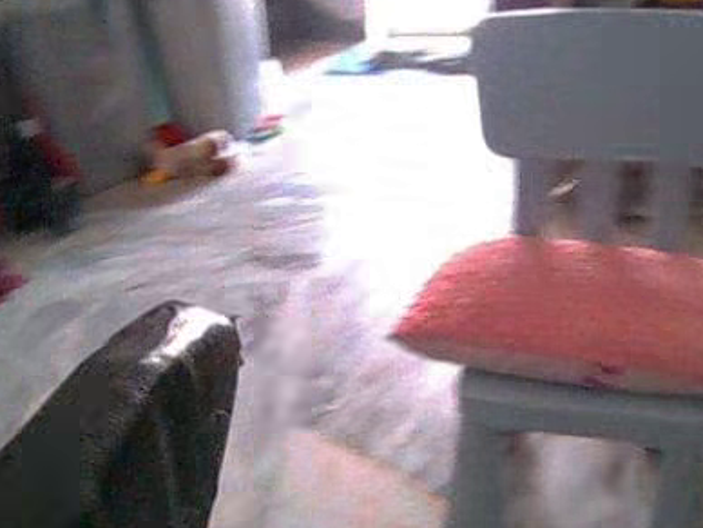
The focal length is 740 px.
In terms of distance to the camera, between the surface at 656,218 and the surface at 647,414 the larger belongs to the surface at 656,218.
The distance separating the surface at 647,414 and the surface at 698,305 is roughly 14.4 cm.
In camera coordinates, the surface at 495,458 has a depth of 89.4 cm.
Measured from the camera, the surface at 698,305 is 80.5 cm away.
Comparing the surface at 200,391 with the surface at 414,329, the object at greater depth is the surface at 414,329.
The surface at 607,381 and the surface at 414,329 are 22.7 cm apart.
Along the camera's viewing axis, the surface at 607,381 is 78.1 cm out.
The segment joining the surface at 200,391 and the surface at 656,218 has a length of 94.6 cm.
